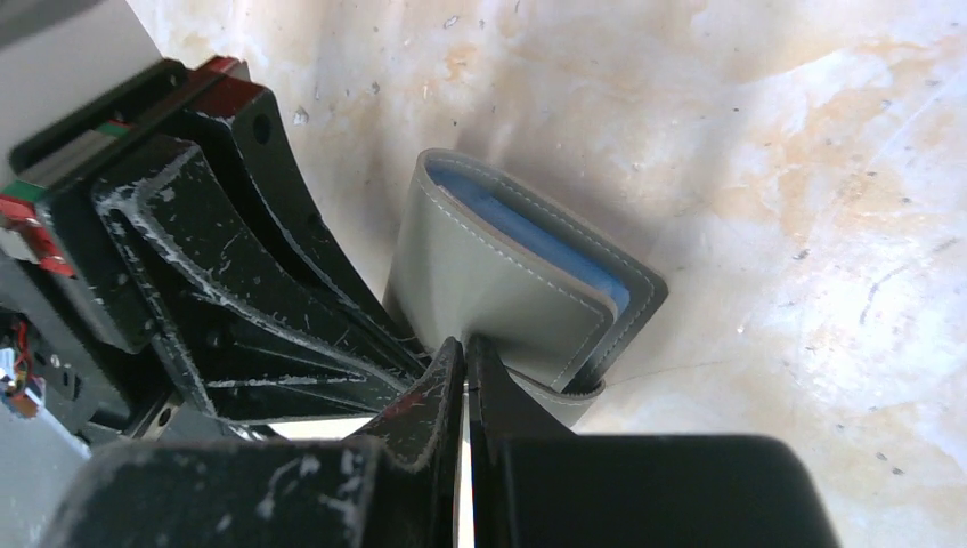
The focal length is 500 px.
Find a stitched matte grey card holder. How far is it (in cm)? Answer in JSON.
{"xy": [509, 274], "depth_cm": 13.1}
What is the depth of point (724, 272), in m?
0.155
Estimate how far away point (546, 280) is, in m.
0.128
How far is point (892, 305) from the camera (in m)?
0.137
